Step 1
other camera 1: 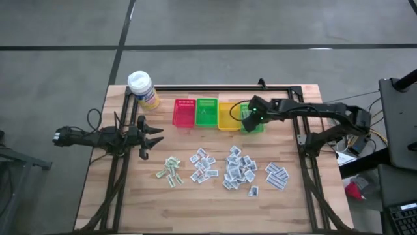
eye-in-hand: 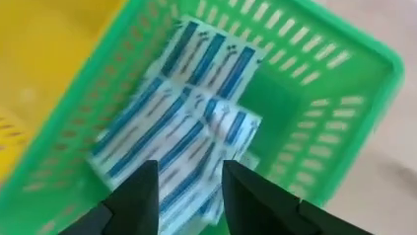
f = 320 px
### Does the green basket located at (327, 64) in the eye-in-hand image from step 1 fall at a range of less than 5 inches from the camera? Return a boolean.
false

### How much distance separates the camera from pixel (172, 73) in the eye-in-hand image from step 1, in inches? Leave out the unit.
7.1

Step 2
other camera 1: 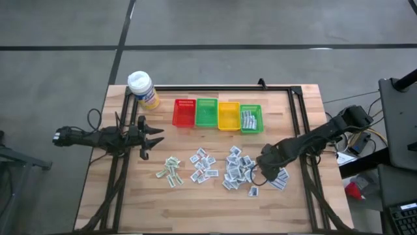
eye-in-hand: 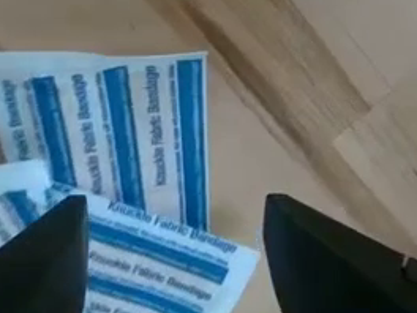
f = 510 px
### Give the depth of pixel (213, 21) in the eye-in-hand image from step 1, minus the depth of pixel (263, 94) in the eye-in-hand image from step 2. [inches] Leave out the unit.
1.7

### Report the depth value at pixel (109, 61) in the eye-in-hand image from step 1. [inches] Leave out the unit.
5.3

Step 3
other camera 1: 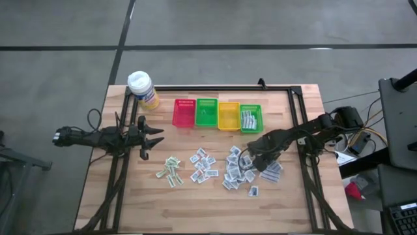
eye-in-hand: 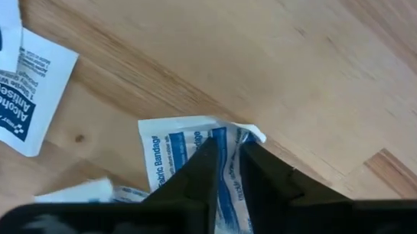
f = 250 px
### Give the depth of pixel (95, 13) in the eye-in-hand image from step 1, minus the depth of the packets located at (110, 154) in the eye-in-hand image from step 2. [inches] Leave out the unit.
2.0

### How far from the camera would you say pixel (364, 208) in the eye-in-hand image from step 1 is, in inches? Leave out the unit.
7.7

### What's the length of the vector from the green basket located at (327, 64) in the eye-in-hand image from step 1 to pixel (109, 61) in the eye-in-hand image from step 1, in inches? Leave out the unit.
4.1

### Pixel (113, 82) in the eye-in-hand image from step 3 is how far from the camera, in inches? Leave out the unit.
3.3

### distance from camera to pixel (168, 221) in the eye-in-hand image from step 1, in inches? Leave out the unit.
6.5

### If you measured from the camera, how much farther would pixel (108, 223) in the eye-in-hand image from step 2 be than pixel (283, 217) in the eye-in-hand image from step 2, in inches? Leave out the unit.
1.9

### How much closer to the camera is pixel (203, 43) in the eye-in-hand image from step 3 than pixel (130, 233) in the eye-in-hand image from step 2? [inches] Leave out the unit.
2.8

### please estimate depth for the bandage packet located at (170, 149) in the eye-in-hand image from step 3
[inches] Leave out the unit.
3.9

